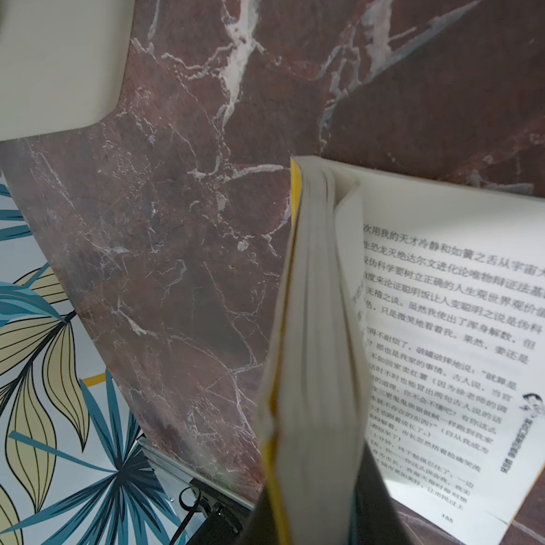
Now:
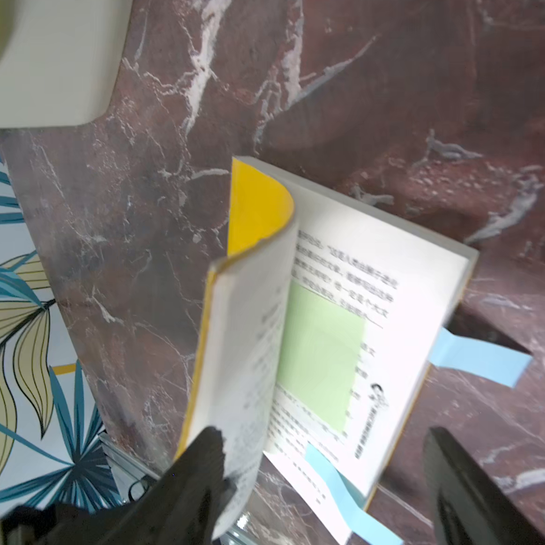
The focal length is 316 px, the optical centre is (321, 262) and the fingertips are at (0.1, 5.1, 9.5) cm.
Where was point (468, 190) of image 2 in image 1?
out of view
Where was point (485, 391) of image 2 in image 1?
out of view
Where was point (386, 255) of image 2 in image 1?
[542, 245]
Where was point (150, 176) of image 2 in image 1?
[179, 178]
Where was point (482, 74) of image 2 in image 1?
out of view
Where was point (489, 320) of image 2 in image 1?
out of view
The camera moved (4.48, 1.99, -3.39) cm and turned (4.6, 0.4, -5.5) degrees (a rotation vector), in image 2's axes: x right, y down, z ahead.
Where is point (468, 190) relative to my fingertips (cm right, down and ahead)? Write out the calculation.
Same point in image 1: out of view, so can't triangulate
Depth by eye ≈ 13.3 cm
Right of the camera ≈ 6.2 cm
Down from the camera ≈ -2.8 cm
From the fingertips = (right, down, depth) − fingertips = (6.2, -2.8, 13.3) − (0.1, 5.1, 9.5) = (6.1, -7.9, 3.8) cm
Would closing now pinch that exact spot? no
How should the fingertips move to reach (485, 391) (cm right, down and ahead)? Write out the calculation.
Same point in image 1: out of view, so can't triangulate
Depth by eye ≈ 15.2 cm
Right of the camera ≈ 7.9 cm
Down from the camera ≈ 5.8 cm
From the fingertips = (right, down, depth) − fingertips = (7.9, 5.8, 15.2) − (0.1, 5.1, 9.5) = (7.8, 0.7, 5.7) cm
Would closing now pinch that exact spot? no
